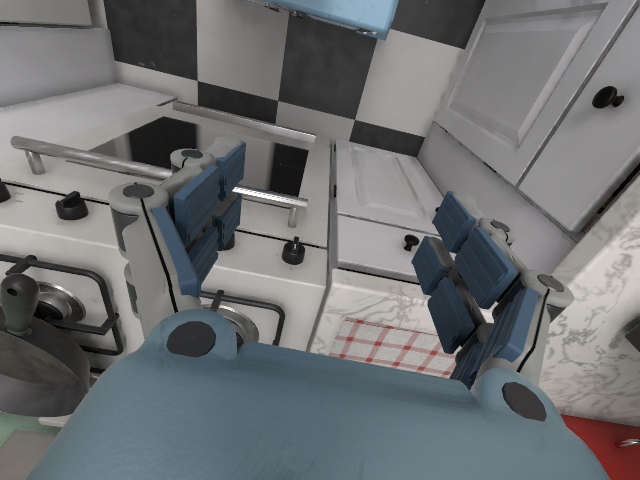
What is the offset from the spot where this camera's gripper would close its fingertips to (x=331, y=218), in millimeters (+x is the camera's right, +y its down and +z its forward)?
(17, -36, 506)

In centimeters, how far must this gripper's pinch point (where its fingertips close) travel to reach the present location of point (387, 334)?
39.2

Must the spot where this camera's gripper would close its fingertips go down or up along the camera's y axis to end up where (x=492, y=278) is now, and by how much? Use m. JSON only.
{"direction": "down", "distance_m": 0.025}

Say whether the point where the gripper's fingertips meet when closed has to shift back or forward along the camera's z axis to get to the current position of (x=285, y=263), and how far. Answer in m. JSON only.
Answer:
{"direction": "forward", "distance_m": 0.327}

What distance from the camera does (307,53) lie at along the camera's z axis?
3.375ft

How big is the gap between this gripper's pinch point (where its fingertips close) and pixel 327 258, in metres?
0.404

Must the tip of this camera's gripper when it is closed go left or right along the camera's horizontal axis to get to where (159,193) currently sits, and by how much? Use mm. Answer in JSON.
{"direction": "left", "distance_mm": 56}

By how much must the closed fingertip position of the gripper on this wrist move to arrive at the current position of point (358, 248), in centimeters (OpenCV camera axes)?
(6.3, 2.8, 39.9)

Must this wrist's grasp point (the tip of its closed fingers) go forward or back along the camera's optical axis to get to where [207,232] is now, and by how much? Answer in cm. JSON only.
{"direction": "back", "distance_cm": 2.6}

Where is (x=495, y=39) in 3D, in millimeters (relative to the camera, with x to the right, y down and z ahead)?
(466, -532, 776)

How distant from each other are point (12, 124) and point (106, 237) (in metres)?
0.510

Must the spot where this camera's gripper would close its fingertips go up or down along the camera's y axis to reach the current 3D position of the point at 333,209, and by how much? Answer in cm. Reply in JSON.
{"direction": "up", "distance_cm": 6.0}

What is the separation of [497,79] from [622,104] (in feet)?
1.242

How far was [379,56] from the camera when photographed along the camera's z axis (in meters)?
1.025

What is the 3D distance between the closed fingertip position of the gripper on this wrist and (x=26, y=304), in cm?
37.6

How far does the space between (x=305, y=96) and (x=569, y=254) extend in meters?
0.980

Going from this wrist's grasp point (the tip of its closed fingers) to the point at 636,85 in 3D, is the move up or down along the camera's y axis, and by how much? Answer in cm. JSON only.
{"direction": "up", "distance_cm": 20.0}

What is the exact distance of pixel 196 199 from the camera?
0.311ft

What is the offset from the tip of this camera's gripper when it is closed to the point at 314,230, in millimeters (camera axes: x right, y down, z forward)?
(-19, -6, 414)

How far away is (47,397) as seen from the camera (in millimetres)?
551
